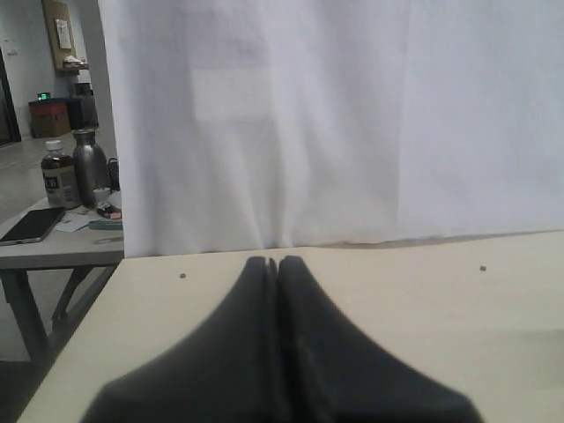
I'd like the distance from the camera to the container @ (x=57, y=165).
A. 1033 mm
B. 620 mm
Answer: A
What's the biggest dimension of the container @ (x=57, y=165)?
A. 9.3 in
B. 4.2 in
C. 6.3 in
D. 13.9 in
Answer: C
